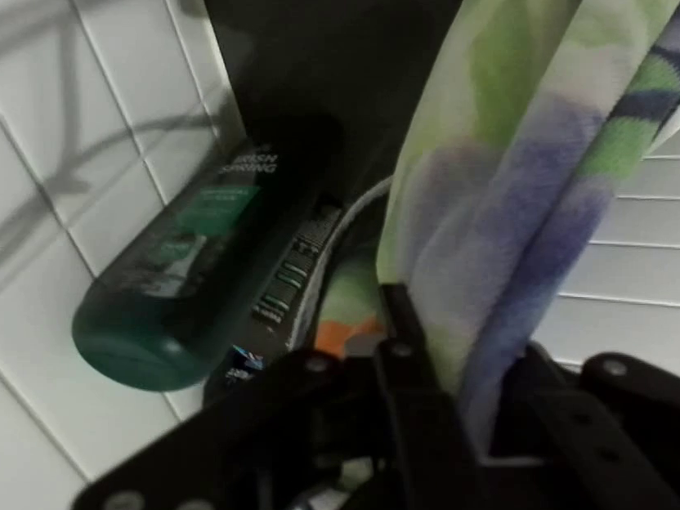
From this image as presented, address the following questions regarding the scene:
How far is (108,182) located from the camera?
332 millimetres

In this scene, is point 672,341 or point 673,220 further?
point 673,220

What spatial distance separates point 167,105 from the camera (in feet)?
1.229

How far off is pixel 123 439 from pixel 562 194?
31.9cm

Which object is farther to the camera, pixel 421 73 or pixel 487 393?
pixel 421 73

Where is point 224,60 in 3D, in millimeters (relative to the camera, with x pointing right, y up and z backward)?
(-83, 138, -428)

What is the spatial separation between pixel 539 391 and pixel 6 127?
26.4cm

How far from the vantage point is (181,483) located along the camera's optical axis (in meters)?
0.086

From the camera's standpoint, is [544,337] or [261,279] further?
[544,337]

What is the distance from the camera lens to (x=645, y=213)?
1.835ft

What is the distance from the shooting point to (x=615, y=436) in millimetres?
95

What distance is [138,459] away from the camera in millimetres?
91

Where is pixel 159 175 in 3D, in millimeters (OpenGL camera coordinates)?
(-113, 50, -372)

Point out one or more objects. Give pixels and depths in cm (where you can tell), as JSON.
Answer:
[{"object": "green bottle", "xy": [200, 274], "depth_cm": 30.0}, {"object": "printed cloth", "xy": [498, 201]}]

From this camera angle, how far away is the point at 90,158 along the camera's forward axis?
0.319 meters

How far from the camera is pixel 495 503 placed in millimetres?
77

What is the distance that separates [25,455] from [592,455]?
293 mm

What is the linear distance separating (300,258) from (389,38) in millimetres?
155
